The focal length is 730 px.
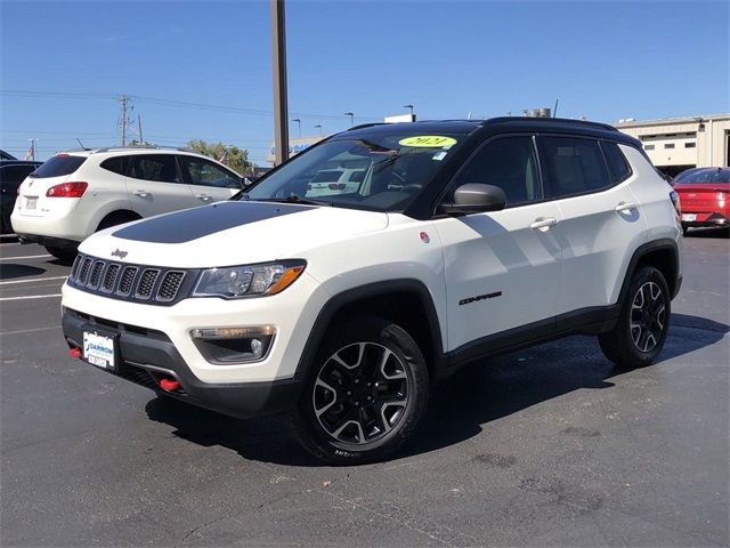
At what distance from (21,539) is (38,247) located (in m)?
12.1

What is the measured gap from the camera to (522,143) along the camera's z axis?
15.7ft

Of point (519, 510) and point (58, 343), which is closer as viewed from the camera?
point (519, 510)

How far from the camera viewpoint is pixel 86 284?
3.98 m

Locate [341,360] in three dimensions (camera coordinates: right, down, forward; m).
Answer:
(-0.12, 0.44, 3.72)

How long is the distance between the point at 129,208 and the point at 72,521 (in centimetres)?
799

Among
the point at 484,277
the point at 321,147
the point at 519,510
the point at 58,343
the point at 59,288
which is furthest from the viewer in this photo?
the point at 59,288

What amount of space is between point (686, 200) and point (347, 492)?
559 inches

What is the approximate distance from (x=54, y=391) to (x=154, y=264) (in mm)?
2079

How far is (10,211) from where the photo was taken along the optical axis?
47.6 ft

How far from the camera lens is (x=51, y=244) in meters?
10.6

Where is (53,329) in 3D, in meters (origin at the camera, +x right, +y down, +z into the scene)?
(-2.98, 0.53, 6.96)

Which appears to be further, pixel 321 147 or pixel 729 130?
pixel 729 130

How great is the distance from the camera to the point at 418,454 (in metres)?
3.97

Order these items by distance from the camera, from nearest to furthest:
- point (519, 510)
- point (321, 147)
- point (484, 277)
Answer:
point (519, 510), point (484, 277), point (321, 147)

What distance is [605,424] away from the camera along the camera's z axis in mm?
4445

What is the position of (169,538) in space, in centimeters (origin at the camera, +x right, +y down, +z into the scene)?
(-83, 112, 309)

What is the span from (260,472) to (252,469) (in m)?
0.06

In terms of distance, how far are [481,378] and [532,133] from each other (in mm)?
1830

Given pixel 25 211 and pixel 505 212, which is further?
pixel 25 211

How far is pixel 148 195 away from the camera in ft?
35.5

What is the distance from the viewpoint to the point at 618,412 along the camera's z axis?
183 inches

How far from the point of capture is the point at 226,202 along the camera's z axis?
4.66m
